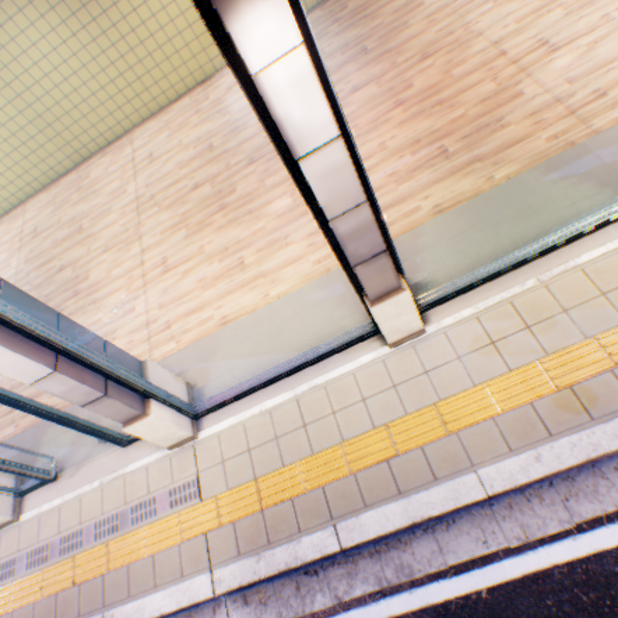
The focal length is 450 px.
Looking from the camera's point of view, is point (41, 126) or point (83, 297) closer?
point (83, 297)

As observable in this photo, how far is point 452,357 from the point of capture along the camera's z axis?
4.49 meters

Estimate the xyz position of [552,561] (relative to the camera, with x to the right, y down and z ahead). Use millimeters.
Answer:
(1955, 2037, 3502)

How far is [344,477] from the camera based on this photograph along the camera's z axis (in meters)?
4.27

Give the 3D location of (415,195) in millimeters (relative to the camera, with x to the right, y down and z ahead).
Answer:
(1321, -1391, 5789)

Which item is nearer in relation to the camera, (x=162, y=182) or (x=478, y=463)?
(x=478, y=463)

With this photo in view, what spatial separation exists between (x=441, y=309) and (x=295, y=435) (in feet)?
6.72

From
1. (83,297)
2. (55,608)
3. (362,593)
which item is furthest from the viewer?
(83,297)

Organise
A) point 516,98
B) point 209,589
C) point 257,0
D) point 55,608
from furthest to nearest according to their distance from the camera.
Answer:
point 516,98 > point 55,608 > point 209,589 > point 257,0

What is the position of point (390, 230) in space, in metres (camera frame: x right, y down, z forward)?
(0.99, -0.94, 5.66)

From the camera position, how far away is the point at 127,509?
503cm

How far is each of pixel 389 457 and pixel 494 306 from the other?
185 cm

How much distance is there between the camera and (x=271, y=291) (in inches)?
233

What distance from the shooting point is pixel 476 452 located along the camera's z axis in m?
3.95

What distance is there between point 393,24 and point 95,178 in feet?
21.0

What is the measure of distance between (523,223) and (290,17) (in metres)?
3.64

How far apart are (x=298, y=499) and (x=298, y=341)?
181 cm

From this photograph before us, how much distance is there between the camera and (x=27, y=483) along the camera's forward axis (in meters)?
5.88

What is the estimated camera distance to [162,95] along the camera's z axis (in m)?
9.50

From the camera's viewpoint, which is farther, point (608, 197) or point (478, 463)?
point (608, 197)

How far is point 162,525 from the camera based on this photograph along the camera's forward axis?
187 inches

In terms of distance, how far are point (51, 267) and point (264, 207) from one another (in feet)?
15.2

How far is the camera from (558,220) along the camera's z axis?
483 centimetres
